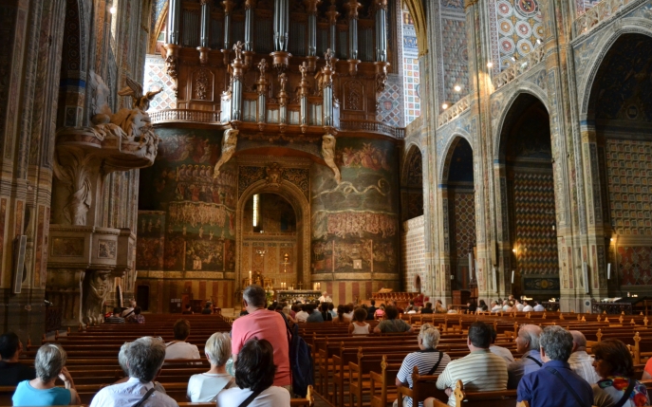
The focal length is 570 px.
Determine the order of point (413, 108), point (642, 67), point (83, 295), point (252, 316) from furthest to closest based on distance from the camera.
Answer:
point (413, 108) > point (642, 67) > point (83, 295) > point (252, 316)

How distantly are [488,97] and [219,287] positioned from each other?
50.1 feet

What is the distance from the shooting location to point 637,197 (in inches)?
710

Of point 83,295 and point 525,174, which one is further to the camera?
point 525,174

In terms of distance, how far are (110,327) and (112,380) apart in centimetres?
559

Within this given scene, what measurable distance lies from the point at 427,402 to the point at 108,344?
482 cm

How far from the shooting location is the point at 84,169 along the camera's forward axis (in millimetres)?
14166

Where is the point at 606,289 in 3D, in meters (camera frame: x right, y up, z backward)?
(8.19, -2.52, -16.81)

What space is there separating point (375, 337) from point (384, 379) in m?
3.09

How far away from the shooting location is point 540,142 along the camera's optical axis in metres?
22.7

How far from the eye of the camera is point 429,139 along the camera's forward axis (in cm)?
2771

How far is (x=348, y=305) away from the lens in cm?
1336

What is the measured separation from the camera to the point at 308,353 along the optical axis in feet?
15.8

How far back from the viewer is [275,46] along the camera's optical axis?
29896 millimetres

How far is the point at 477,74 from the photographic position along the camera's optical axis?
75.8 feet

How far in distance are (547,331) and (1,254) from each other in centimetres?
868

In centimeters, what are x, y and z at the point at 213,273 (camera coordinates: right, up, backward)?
(-550, -342, -2793)

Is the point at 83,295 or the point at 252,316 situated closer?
the point at 252,316

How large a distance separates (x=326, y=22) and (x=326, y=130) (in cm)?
699

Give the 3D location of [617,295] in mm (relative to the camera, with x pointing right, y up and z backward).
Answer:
(8569, -2707, -16957)

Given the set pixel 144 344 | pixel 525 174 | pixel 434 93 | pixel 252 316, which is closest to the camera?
pixel 144 344

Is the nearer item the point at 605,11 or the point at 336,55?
the point at 605,11

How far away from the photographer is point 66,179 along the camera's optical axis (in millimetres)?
13999
